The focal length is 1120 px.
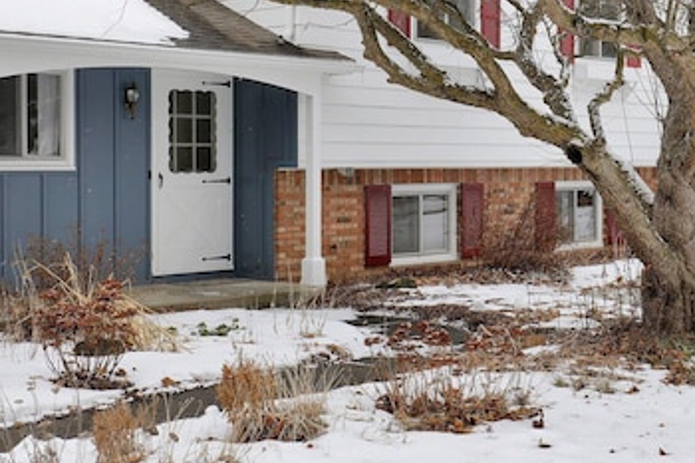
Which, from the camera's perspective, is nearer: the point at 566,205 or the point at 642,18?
the point at 642,18

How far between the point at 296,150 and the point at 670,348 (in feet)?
15.5

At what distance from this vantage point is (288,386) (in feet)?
22.2

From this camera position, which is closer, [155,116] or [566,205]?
[155,116]

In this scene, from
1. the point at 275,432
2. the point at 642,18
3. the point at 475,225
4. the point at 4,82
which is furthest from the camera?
the point at 475,225

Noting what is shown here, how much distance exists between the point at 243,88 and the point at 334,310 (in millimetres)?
2960

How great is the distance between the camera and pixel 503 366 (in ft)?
23.4

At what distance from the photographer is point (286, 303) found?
1051 cm

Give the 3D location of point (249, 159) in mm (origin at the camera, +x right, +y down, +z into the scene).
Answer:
(-1012, -740, 11640)

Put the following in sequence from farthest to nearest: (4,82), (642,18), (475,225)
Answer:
(475,225) → (4,82) → (642,18)

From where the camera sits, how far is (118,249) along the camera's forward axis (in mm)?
10690

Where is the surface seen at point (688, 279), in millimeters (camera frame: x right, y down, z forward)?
(2476, 349, 8062)

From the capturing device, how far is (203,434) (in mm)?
5638

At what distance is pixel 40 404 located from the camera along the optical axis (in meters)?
6.37

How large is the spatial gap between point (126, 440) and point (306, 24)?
667 centimetres

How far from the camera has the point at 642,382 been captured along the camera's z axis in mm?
6863

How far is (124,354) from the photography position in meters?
7.73

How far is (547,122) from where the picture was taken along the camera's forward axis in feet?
25.7

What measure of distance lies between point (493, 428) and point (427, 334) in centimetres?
192

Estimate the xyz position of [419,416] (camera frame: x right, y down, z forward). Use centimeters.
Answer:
(38, 97, 595)

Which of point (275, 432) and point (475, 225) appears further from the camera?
point (475, 225)

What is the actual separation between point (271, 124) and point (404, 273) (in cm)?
230

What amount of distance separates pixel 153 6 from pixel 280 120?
1704mm
